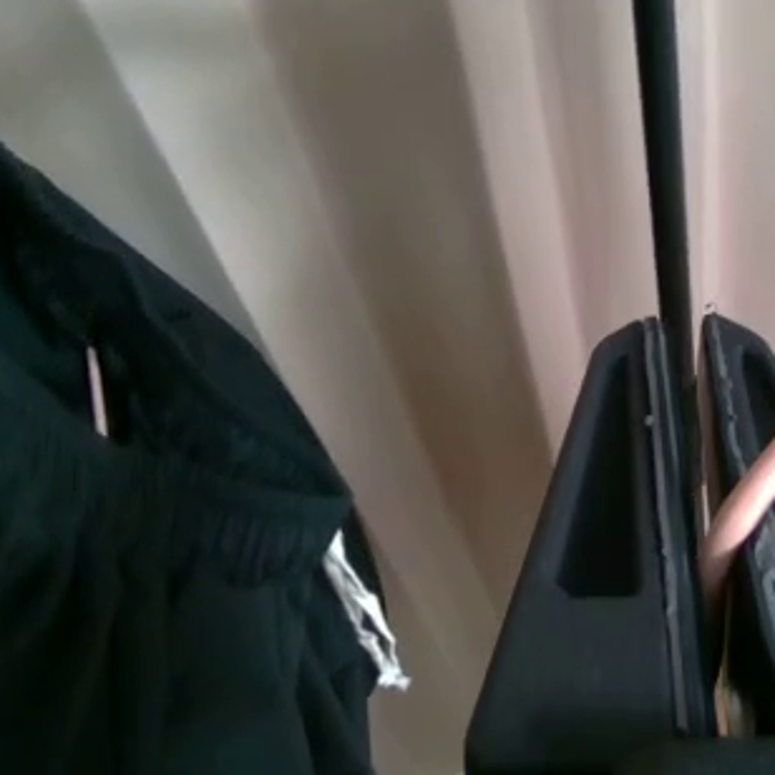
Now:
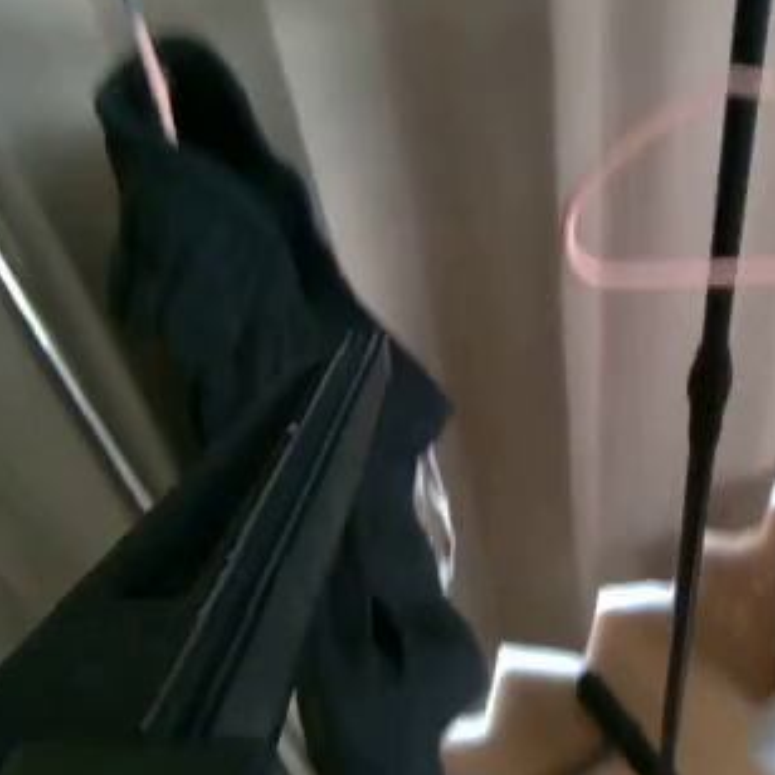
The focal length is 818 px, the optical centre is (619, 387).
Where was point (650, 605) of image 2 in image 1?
hidden
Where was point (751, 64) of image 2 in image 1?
[663, 61]
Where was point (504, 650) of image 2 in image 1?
hidden
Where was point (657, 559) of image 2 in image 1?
hidden
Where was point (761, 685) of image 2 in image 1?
out of view
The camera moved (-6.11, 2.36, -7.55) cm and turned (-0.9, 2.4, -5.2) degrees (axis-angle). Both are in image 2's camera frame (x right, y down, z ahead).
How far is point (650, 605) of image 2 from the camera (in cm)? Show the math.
In image 1: hidden, so can't triangulate
Depth ≈ 134.6 cm
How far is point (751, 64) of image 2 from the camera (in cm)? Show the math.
In image 1: (663, 61)
Lens distortion: small
Corrected for the turn = (663, 61) rotated by (0.9, -2.4, 5.2) degrees = (659, 51)
Disparity in x = 659 − 751 = -92 px
Pixels from centre = 659 − 619 = 40 px
Depth = (focal length × move right − pixels from centre × move ahead) / disparity = (818 × (-6.11) − 40 × (-7.55)) / (-92) = (-4997.98 − (-302)) / (-92) = -4695.98 / (-92) = 51.0 cm
